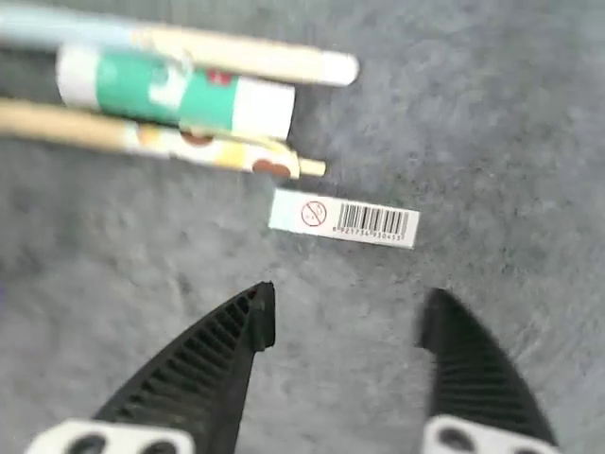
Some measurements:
**Estimate how far the cream pen at (235,57) lies from the patterned pencil at (169,142) in the physical scene. Answer in a sentence.**
They're about 4.2 cm apart.

**What's the grasp width for the barcode? Tell me briefly.**
1.1 cm

**Checking: how far is the cream pen from my camera right now? Answer in a sentence.**
That's 16.9 cm.

**How far apart are the barcode at (342,218) and the green-and-white glue stick at (175,92) in real space, point to point? Tell me briefly.**
~7.9 cm

**Length of the barcode (longest side)? Answer in a sentence.**
That's around 2.8 cm.

